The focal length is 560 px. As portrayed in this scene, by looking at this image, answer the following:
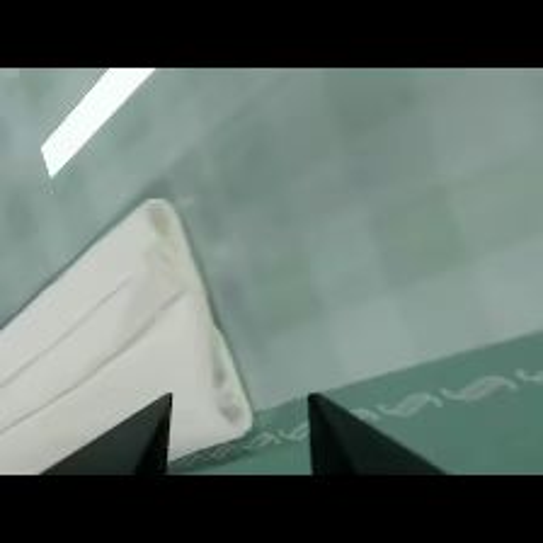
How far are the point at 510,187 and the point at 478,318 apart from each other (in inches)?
2.39

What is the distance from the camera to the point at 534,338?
247 mm

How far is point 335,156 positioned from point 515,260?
10.2 cm

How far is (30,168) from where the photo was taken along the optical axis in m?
0.47

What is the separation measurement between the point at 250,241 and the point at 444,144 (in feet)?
0.41

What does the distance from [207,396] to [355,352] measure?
0.13m

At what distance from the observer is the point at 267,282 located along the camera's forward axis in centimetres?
33.7

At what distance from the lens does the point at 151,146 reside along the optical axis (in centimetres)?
37.7

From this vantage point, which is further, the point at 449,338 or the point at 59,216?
the point at 59,216

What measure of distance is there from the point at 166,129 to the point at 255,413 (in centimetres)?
19.5

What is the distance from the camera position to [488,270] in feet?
0.83

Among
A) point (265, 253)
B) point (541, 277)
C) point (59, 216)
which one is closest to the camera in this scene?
point (541, 277)

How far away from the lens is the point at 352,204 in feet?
0.95

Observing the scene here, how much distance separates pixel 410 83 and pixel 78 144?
26.2 cm

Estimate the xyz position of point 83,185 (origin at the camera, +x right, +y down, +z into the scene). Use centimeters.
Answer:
(-11.9, -9.1, 43.3)

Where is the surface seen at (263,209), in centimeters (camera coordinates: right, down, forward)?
(1.6, -5.4, 32.9)

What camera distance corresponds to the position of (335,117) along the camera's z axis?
0.29 metres

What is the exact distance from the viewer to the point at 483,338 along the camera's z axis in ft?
0.86

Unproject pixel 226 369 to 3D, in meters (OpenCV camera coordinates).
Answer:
(-0.006, 0.046, 0.372)

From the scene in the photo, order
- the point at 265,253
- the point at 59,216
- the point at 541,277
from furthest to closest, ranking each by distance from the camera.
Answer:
the point at 59,216
the point at 265,253
the point at 541,277

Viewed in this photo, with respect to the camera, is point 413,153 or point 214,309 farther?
point 214,309

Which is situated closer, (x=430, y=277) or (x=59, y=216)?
(x=430, y=277)

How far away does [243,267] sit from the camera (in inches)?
13.64
